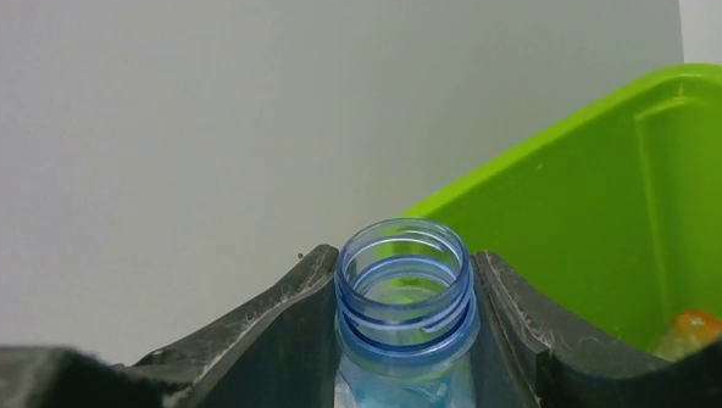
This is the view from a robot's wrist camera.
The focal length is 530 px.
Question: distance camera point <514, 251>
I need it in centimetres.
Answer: 42.4cm

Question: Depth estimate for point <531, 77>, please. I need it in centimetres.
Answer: 52.2cm

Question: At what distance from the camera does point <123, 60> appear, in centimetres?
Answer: 44.5cm

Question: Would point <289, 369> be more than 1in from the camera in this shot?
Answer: yep

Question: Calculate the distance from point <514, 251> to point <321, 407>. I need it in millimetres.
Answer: 339mm

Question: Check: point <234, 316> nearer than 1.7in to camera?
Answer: nope

